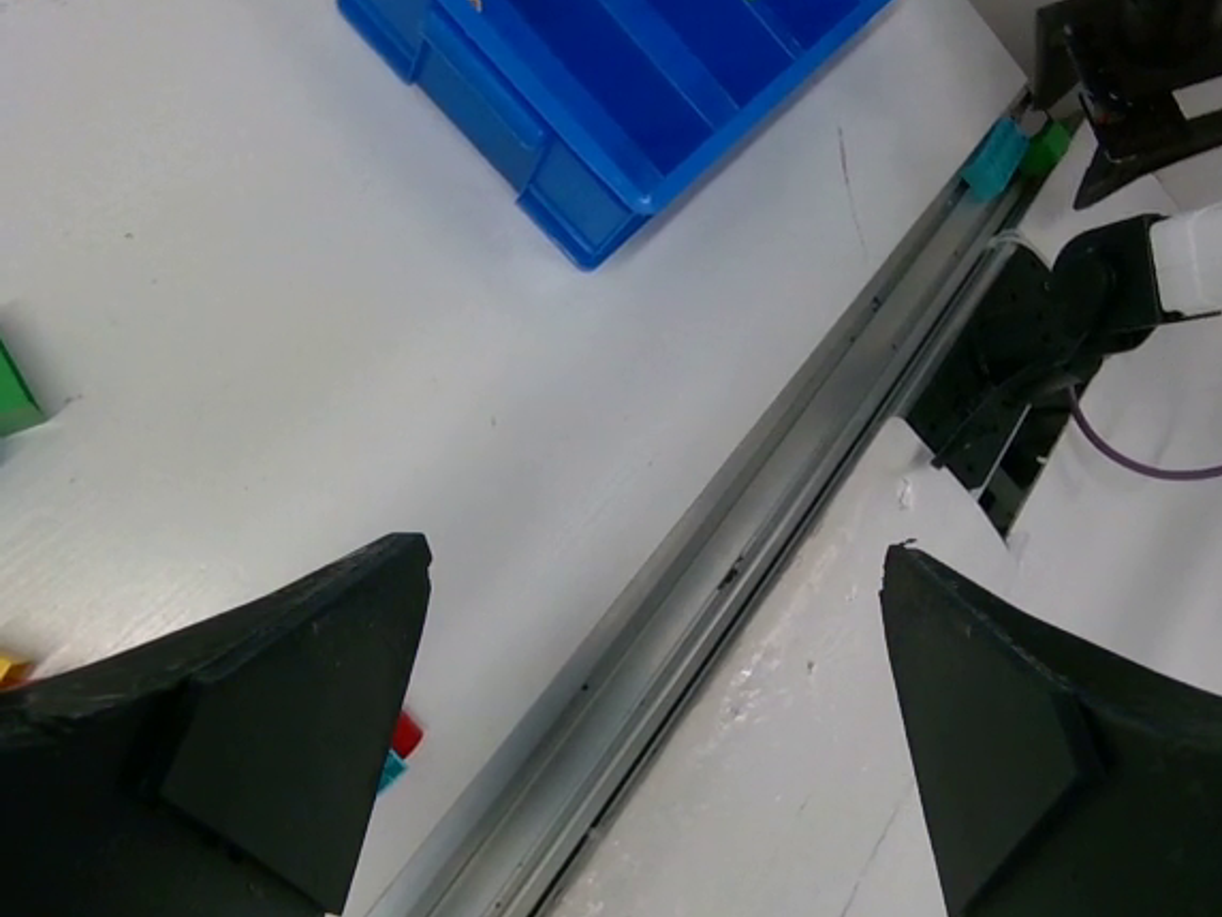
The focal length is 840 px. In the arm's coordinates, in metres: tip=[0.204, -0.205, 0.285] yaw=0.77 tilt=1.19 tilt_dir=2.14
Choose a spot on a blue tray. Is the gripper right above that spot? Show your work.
Blue tray: pixel (605, 73)
Going straight down, the gripper lands at: (404, 639)
Offset right in the picture ≈ 0.072 m
Offset up in the picture ≈ 0.309 m
Picture right, in the arm's axes = (cos(yaw), sin(yaw)) = (cos(0.77), sin(0.77)) = (0.718, 0.696)
Picture up, in the arm's axes = (-sin(yaw), cos(yaw)) = (-0.696, 0.718)
Move = offset right · picture right + offset up · picture up = 0.072 · (0.718, 0.696) + 0.309 · (-0.696, 0.718) = (-0.163, 0.272) m
Goal = tip + move = (0.204, -0.205) + (-0.163, 0.272) = (0.041, 0.067) m
Length of the move = √((-0.163)² + 0.272²) = 0.317 m
Lined up (within 0.02 m)? 0.317 ≥ 0.02, so no
